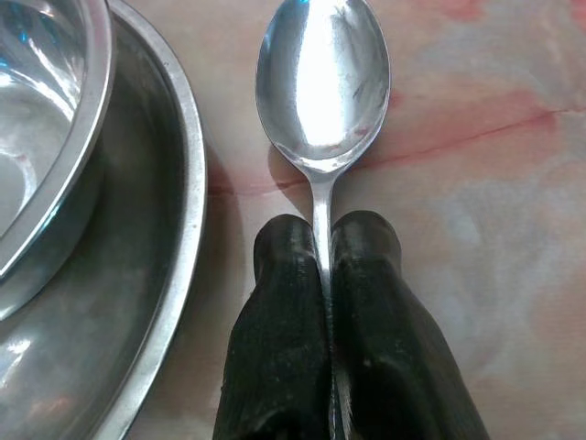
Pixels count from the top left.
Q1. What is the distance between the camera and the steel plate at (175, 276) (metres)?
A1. About 0.077 metres from the camera.

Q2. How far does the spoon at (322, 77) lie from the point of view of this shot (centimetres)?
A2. 10.9 centimetres or so.

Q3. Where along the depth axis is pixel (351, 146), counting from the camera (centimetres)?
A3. It's roughly 10.8 centimetres from the lens.

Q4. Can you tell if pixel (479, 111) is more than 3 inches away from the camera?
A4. Yes.

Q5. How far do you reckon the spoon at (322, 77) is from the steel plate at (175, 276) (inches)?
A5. Looks like 2.8 inches.

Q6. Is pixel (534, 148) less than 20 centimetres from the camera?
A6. Yes.

